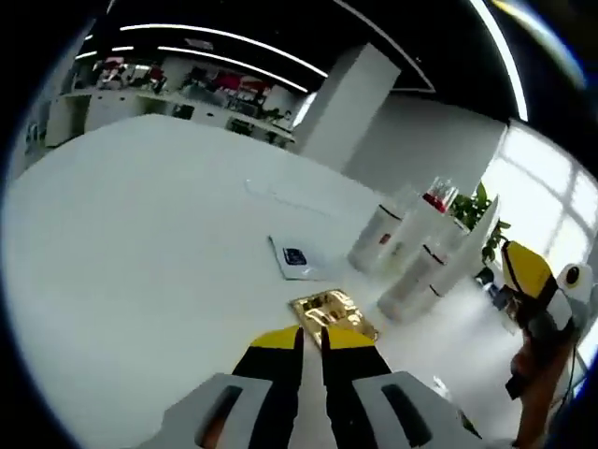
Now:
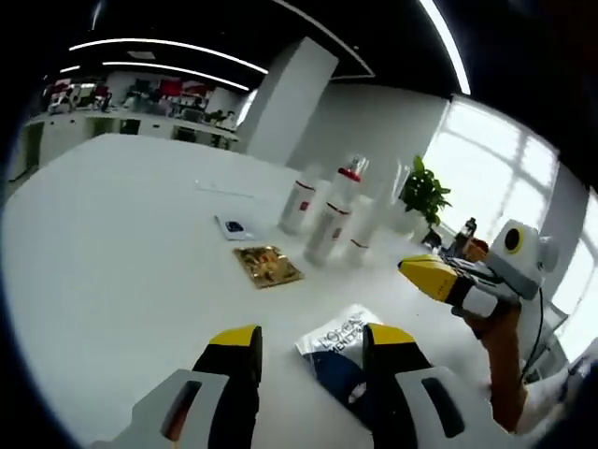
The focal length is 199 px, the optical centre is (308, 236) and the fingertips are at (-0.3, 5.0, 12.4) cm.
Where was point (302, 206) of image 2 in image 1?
[383, 238]
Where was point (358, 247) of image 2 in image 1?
[435, 295]
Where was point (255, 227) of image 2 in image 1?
[319, 258]
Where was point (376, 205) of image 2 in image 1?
[466, 249]
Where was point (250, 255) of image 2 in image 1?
[314, 308]
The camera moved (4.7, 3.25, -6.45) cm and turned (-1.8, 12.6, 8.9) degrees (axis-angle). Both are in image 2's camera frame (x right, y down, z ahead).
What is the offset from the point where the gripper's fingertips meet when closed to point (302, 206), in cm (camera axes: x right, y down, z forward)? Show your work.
In image 1: (383, 238)
Lens distortion: too large to triangulate
Depth by eye ≈ 30.3 cm
Right of the camera = (x − centre x) × depth ÷ focal length = (302 − 308) × 30.3 ÷ 199 = -0.9 cm
Down from the camera = (y − centre y) × depth ÷ focal length = (206 − 236) × 30.3 ÷ 199 = -4.6 cm
Offset = (right, down, depth) − fingertips = (-0.9, -4.6, 30.3) − (-0.3, 5.0, 12.4) = (-0.6, -9.6, 17.9) cm
Between the fingers? no
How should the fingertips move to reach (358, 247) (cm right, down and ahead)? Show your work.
In image 1: (435, 295)
Lens distortion: too large to triangulate
Depth by eye ≈ 31.9 cm
Right of the camera ≈ 8.2 cm
Down from the camera ≈ 1.8 cm
Offset = (right, down, depth) − fingertips = (8.2, 1.8, 31.9) − (-0.3, 5.0, 12.4) = (8.5, -3.2, 19.5) cm
Between the fingers? no
